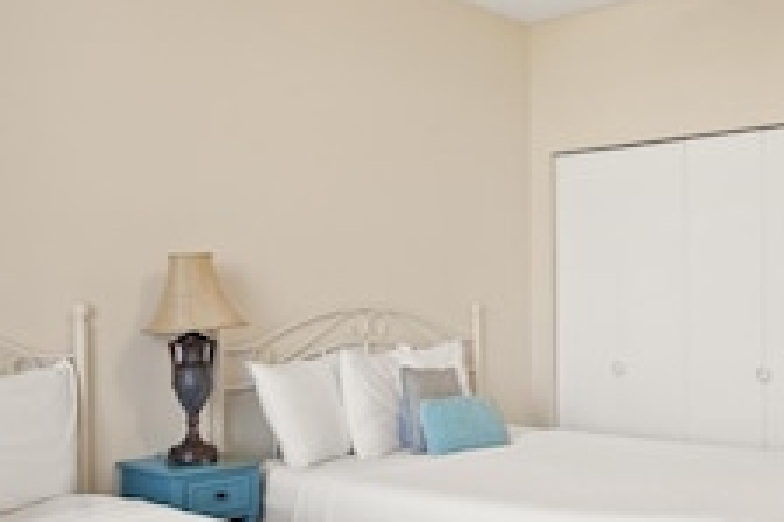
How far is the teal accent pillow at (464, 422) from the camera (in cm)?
376.6
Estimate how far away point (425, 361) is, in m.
4.25
